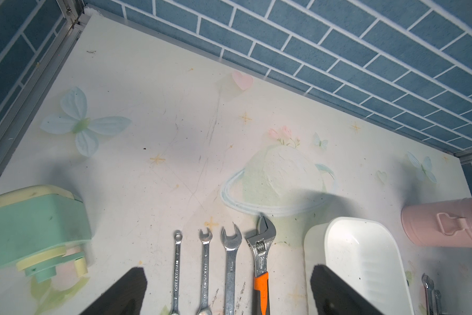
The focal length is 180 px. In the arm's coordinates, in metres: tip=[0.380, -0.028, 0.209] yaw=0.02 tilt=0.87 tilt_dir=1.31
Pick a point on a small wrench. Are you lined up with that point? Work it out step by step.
Small wrench: at (178, 236)
Going straight down, the gripper lands at: (186, 247)
Error right in the image ~ -0.015 m
Error up in the image ~ 0.015 m
Image right, in the arm's axes = (cos(yaw), sin(yaw)) = (cos(0.02), sin(0.02)) = (1.000, 0.020)
Image up, in the arm's axes = (-sin(yaw), cos(yaw)) = (-0.020, 1.000)
Move = error right * image right + error up * image up = -0.015 * (1.000, 0.020) + 0.015 * (-0.020, 1.000) = (-0.015, 0.015) m
Goal = tip + move = (0.380, -0.028) + (-0.015, 0.015) = (0.365, -0.013) m
Length of the move = sqrt((-0.015)**2 + 0.015**2) = 0.021 m
Lined up (within 0.02 m)? 0.021 >= 0.02, so no
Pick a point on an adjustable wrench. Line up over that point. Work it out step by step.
Adjustable wrench: at (260, 241)
Going straight down, the gripper lands at: (186, 247)
Error right in the image ~ 0.120 m
Error up in the image ~ 0.007 m
Image right, in the arm's axes = (cos(yaw), sin(yaw)) = (cos(0.02), sin(0.02)) = (1.000, 0.020)
Image up, in the arm's axes = (-sin(yaw), cos(yaw)) = (-0.020, 1.000)
Move = error right * image right + error up * image up = 0.120 * (1.000, 0.020) + 0.007 * (-0.020, 1.000) = (0.120, 0.009) m
Goal = tip + move = (0.380, -0.028) + (0.120, 0.009) = (0.500, -0.019) m
Length of the move = sqrt(0.120**2 + 0.009**2) = 0.120 m
Lined up before moving (within 0.02 m)? 0.120 >= 0.02, so no
